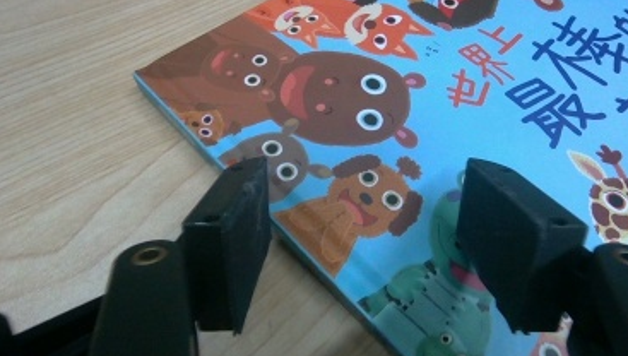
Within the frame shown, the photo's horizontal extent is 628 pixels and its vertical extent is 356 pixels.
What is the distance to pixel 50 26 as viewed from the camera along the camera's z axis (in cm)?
15.5

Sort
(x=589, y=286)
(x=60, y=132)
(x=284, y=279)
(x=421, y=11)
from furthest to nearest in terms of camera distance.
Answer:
1. (x=421, y=11)
2. (x=60, y=132)
3. (x=284, y=279)
4. (x=589, y=286)

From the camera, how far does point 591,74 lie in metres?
0.134

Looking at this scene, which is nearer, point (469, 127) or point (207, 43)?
point (469, 127)

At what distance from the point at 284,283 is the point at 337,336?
21 millimetres

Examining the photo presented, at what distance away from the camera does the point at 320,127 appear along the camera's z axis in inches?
4.43

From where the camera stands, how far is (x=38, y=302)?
0.344ft

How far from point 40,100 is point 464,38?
161 mm

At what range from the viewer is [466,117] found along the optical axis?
0.116m

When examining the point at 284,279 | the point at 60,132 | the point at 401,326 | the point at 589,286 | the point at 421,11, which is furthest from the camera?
the point at 421,11

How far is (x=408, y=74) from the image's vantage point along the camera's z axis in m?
0.127

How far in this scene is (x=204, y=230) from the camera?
0.219 ft

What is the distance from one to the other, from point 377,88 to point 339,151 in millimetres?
30

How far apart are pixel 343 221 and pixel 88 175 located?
8.6cm

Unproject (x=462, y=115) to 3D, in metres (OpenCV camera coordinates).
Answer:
(0.048, -0.020, 0.116)

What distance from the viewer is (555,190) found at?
10.2cm

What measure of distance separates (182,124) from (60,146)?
0.146ft

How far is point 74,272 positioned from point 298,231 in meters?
0.067

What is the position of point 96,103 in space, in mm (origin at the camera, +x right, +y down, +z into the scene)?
(-79, -27, 137)

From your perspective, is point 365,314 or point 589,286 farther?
point 365,314

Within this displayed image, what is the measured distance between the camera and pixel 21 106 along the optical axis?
13.6 cm

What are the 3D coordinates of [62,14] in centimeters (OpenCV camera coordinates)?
(-10.5, -6.9, 15.8)
